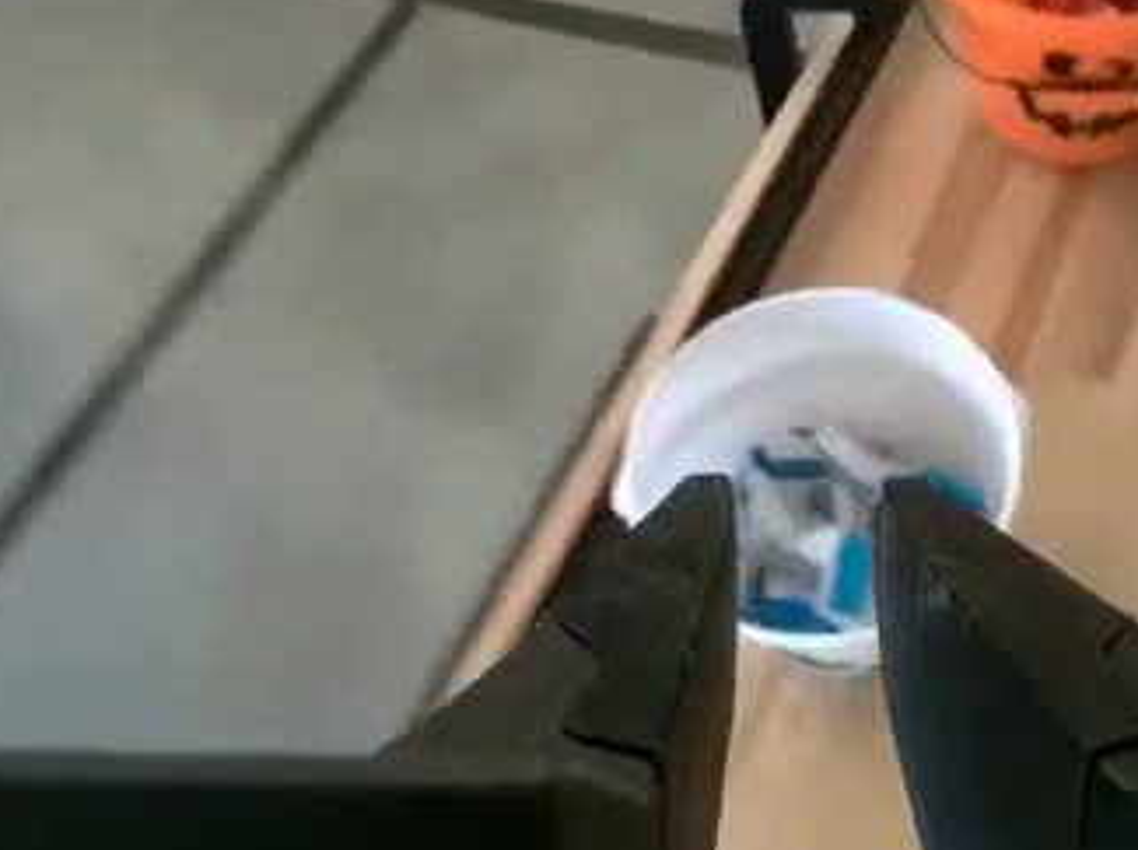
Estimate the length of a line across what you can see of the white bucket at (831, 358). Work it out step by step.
Actual size: about 14.9 cm
Edges: (636, 406), (1025, 410)
Size in the image = sqrt((1025 - 636)^2 + (410 - 406)^2) = 389 px
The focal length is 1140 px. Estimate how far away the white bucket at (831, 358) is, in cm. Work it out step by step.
Distance = focal length * actual size / size in the image = 1140 * 14.9 / 389 = 43.7 cm
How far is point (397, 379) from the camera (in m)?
1.720
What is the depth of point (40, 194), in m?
2.164
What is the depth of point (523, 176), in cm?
189.4
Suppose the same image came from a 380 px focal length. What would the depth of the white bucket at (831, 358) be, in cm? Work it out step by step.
Distance = focal length * actual size / size in the image = 380 * 14.9 / 389 = 14.6 cm
